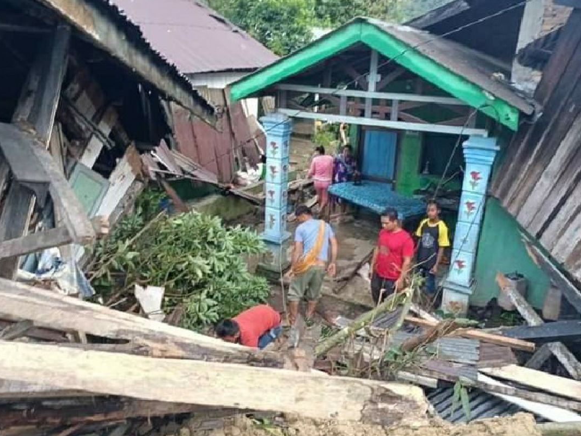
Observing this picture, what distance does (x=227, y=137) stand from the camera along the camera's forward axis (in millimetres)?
12278

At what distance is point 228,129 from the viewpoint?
12.3 meters

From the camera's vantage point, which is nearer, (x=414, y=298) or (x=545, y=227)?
(x=545, y=227)

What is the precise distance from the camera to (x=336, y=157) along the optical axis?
11385mm

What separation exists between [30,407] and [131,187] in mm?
3579

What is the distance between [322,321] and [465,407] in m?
3.34

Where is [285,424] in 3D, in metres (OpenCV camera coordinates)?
(-0.03, 1.19, 3.20)

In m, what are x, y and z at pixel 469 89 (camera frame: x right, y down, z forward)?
(2.09, -1.50, 6.51)

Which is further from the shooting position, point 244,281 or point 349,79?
point 349,79

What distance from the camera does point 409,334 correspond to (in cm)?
555

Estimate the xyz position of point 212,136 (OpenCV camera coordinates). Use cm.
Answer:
(-165, -171, 1170)

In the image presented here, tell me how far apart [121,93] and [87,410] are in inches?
135

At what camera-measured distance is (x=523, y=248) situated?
7484 mm

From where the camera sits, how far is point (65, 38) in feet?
11.7

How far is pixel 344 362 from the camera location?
14.6 ft

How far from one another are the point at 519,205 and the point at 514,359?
6.12ft

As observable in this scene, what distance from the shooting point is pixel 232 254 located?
642 cm

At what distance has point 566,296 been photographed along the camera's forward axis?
220 inches

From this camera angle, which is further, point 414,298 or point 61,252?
point 414,298

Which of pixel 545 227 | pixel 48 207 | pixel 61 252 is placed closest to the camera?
pixel 48 207

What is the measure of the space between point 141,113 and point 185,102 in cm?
119

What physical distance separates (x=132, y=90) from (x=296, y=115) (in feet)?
11.3

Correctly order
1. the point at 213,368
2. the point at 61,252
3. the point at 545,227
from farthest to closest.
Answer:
the point at 545,227 → the point at 61,252 → the point at 213,368
